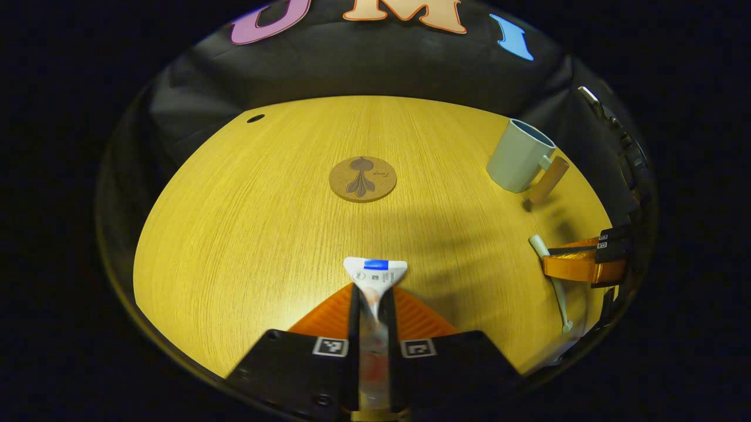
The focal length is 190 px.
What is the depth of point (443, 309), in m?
0.134
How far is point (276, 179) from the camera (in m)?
0.224
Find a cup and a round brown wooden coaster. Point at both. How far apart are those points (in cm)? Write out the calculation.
Cup: at (525, 148), depth ≈ 15.6 cm
Round brown wooden coaster: at (364, 176), depth ≈ 22.3 cm
Gap in the image plane ≈ 19.6 cm
Depth gap = 22.3 − 15.6 = 6.7 cm
Total distance = √(gap in the image plane² + depth gap²) = √(19.6² + 6.7²) = 20.7 cm
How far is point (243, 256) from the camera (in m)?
0.157
